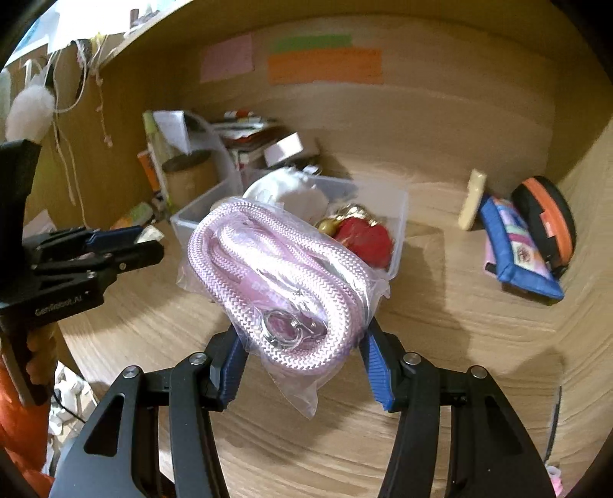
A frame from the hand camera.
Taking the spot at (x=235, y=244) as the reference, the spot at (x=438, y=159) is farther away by 20.0 centimetres.
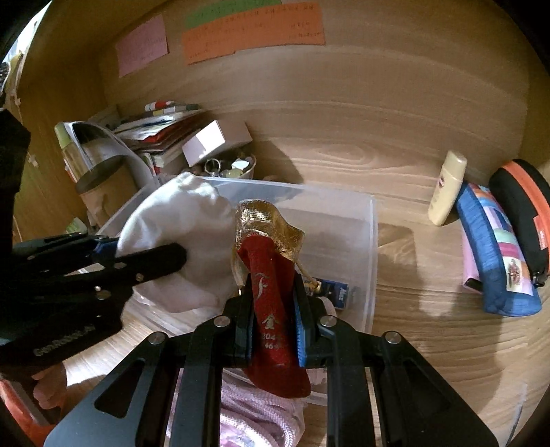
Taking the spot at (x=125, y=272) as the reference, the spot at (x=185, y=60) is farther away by 13.9 centimetres.
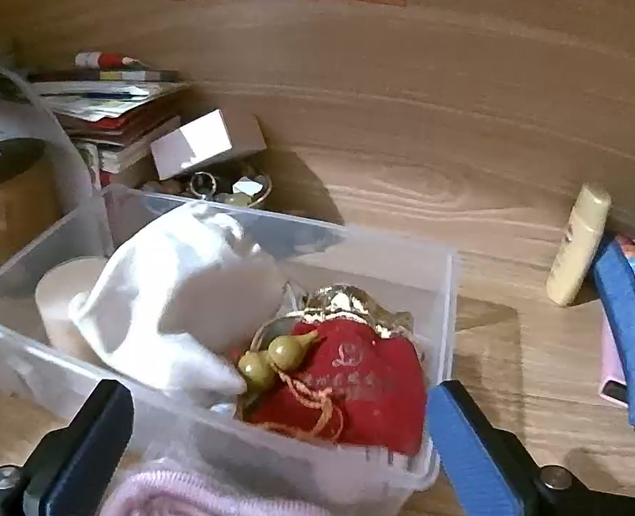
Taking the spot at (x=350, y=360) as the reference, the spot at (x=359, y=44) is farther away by 13.1 centimetres.
